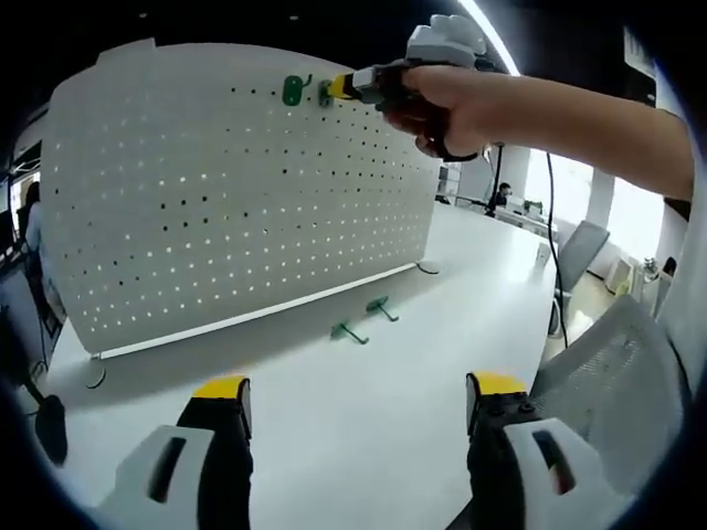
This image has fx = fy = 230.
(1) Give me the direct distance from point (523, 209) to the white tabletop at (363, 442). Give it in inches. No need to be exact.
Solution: roughly 162 inches
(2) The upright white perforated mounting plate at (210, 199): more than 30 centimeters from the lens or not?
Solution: no
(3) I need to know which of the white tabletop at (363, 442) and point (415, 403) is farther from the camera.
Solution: It's point (415, 403).
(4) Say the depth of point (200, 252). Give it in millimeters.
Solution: Around 236 millimeters.
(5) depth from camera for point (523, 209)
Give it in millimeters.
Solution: About 3027 millimeters from the camera.
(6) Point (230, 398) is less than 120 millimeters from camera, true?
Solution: yes
